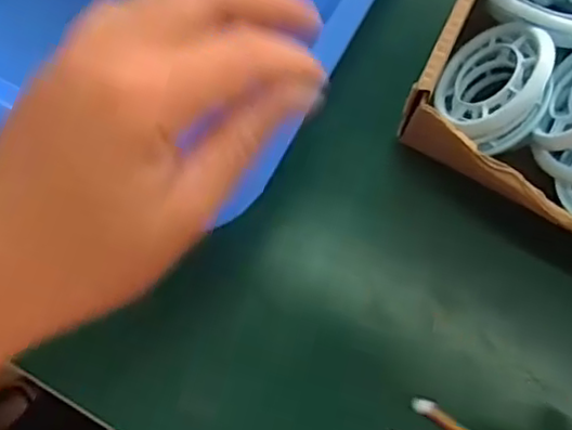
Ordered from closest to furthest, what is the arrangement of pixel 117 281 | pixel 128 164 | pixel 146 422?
1. pixel 128 164
2. pixel 117 281
3. pixel 146 422

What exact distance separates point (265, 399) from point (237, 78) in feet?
0.54

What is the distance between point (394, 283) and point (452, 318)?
0.100ft

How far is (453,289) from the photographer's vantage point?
1.055ft

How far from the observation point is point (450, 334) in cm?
31.6

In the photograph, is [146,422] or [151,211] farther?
[146,422]

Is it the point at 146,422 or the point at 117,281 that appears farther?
the point at 146,422

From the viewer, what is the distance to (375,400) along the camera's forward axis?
31.7 centimetres

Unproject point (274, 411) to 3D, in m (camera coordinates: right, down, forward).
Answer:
(-0.004, 0.086, 0.320)

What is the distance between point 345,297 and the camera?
1.074ft

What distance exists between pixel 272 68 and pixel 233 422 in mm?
170

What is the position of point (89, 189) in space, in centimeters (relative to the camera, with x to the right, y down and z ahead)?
(-5.6, -0.8, 19.7)

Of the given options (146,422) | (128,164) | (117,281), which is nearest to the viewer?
(128,164)

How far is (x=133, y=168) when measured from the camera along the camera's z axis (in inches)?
7.83

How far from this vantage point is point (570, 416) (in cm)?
34.9

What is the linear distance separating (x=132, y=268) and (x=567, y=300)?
225 millimetres

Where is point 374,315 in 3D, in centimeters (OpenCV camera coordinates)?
(4.2, 4.5, 32.4)

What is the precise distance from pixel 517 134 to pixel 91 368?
0.20 meters

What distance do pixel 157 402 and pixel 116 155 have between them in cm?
15.2

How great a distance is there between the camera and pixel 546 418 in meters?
0.35

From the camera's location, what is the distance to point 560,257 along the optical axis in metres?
0.34

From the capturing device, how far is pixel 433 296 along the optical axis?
1.057 feet
